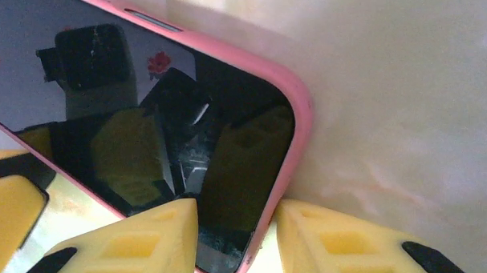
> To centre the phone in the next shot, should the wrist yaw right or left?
left
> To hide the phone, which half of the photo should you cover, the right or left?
left
